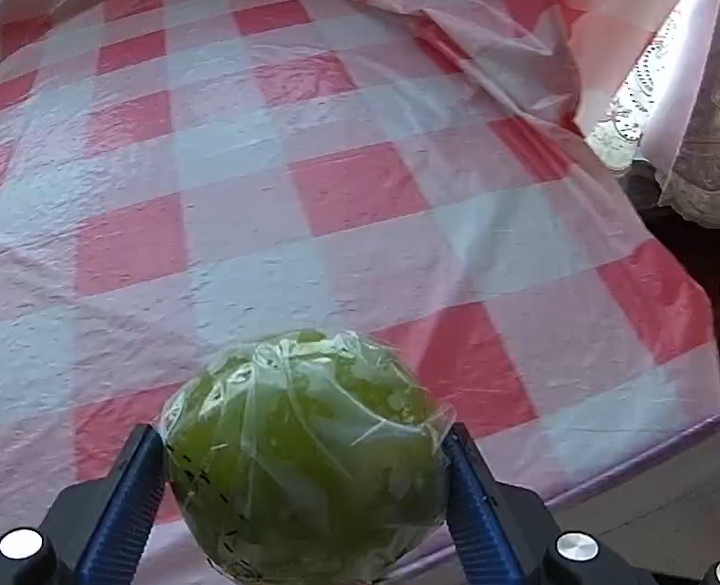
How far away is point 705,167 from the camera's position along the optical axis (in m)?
0.948

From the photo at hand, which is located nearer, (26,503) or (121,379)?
(26,503)

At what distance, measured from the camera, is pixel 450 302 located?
8.94 inches

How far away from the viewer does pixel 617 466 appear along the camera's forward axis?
0.179 m

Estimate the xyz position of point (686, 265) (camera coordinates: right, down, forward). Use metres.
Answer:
(0.716, -0.059, 1.076)

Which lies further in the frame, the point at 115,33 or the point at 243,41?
the point at 115,33

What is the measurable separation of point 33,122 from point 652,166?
1.182m

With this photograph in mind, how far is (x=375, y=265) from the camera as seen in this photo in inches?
9.49

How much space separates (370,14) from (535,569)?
415 mm

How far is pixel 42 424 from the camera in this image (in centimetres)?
19.6

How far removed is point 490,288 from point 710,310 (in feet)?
0.350

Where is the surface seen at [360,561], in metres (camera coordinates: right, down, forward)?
(0.001, 0.050, 0.097)

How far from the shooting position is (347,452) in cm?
9.5

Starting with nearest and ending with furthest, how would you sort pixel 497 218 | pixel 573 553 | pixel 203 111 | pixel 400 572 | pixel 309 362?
pixel 573 553
pixel 309 362
pixel 400 572
pixel 497 218
pixel 203 111

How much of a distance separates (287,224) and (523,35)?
0.550ft

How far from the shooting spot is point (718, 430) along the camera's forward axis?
18.8 centimetres

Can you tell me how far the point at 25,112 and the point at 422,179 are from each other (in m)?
0.296

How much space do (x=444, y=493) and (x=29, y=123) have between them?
0.378 metres

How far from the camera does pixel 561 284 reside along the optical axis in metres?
0.231

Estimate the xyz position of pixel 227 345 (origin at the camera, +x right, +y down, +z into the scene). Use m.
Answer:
(-0.052, 0.021, 0.218)

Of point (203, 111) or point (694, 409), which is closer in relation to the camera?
point (694, 409)

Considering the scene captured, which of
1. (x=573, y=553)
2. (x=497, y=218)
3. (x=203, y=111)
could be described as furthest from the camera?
(x=203, y=111)

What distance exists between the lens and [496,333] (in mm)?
217
